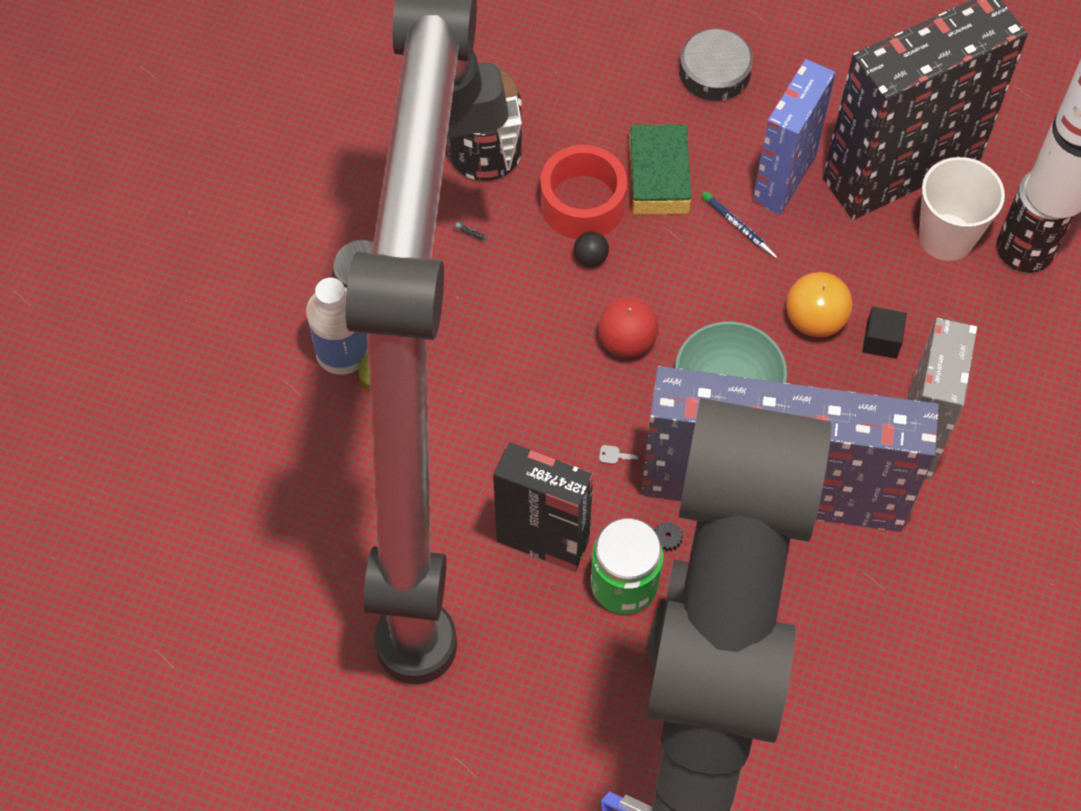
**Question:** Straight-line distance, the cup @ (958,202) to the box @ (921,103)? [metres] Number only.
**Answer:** 0.18

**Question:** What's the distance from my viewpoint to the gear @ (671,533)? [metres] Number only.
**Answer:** 1.95

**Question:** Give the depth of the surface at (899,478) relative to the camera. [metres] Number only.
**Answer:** 1.85

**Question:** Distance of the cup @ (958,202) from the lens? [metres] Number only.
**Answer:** 2.11

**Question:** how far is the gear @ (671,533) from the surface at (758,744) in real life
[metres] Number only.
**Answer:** 0.24

